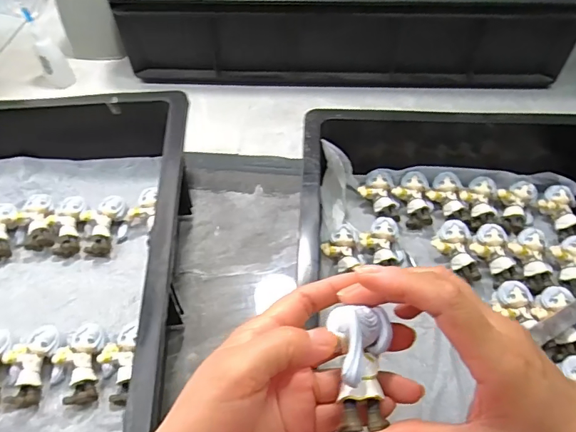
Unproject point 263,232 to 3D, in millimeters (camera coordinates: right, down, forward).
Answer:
(-25, 18, 457)

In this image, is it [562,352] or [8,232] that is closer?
[562,352]

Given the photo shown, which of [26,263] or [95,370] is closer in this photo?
[95,370]

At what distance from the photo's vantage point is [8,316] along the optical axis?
39.3 cm

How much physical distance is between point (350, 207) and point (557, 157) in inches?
8.59

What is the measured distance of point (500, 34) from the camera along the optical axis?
55.2 centimetres

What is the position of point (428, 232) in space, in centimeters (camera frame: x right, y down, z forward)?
(14.1, 1.7, 44.2)

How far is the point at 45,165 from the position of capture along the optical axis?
1.625 feet

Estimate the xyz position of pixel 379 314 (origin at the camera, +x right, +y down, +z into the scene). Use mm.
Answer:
(48, 52, 229)

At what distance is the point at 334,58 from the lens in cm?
60.2

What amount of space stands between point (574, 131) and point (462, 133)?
0.11 m

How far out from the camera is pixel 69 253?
17.03 inches

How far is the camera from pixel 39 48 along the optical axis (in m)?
0.59

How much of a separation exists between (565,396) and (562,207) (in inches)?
10.99

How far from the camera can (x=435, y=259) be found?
42.2 centimetres

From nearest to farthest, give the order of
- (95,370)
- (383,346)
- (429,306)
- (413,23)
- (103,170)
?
1. (429,306)
2. (383,346)
3. (95,370)
4. (103,170)
5. (413,23)

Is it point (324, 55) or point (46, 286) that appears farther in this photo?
point (324, 55)

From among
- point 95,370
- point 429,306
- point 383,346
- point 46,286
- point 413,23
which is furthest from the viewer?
point 413,23

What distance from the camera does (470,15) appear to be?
21.43 inches

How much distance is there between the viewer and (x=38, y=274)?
42.3 cm

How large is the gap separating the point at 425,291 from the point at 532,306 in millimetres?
227

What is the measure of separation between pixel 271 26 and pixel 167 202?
318mm

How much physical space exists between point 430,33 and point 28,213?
1.676 ft
